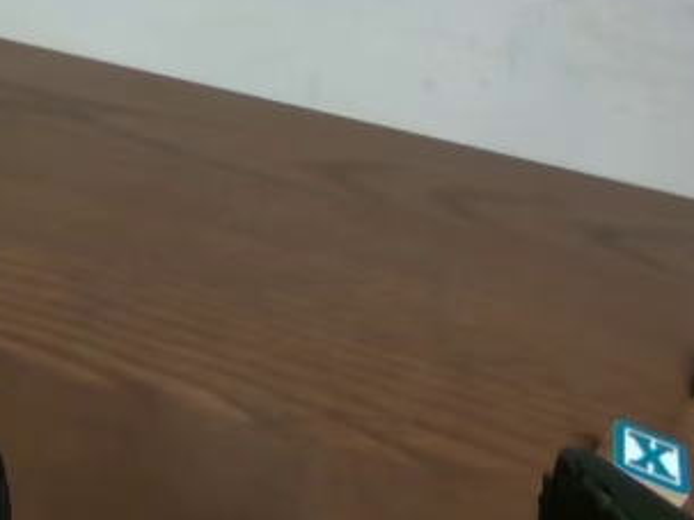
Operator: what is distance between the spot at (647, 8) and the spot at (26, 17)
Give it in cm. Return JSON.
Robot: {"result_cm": 48.6}
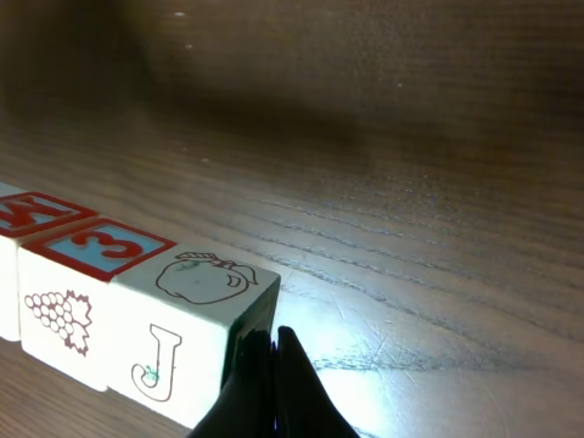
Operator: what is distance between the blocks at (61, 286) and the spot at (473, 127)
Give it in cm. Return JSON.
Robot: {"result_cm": 15.4}
